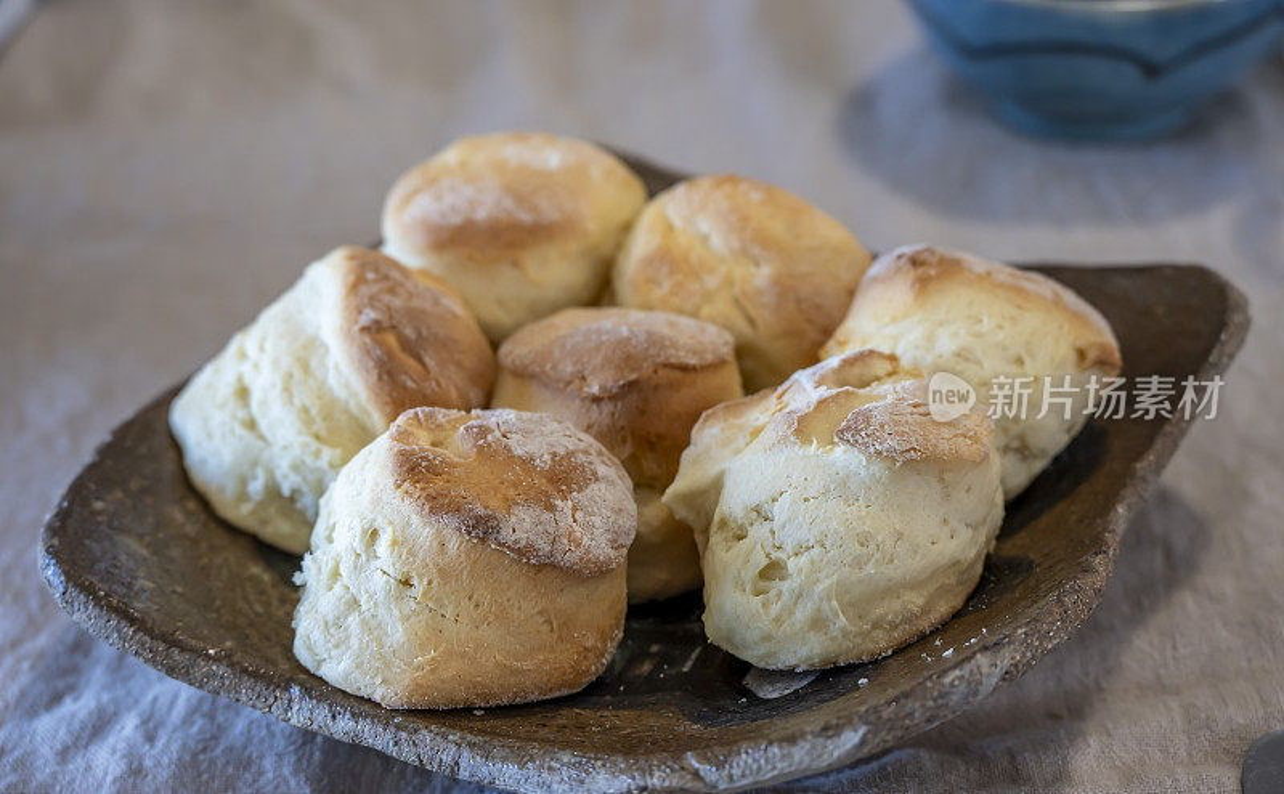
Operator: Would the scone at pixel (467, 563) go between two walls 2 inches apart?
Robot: No.
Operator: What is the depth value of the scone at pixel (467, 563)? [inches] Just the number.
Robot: 14.2
